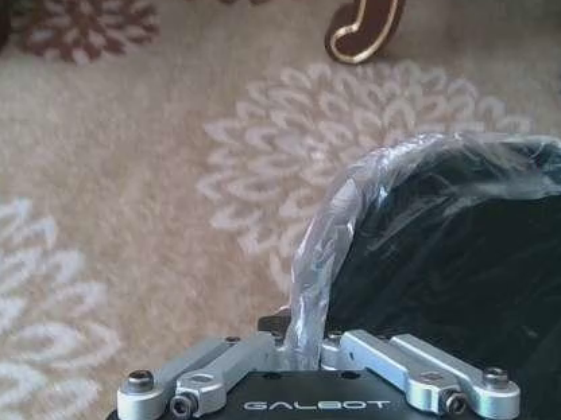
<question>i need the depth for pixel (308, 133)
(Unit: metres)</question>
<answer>0.663</answer>
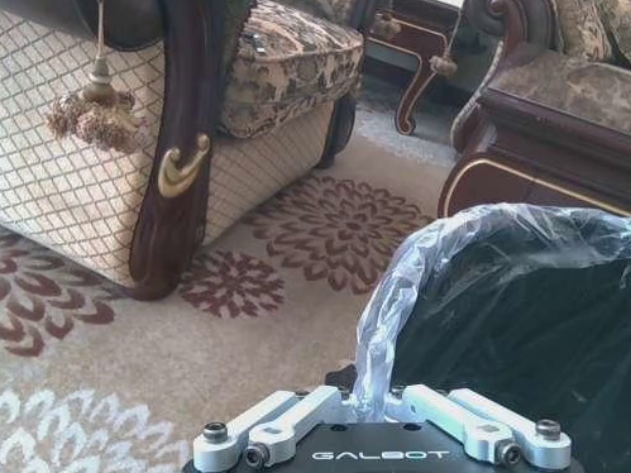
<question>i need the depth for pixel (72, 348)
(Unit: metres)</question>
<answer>0.793</answer>
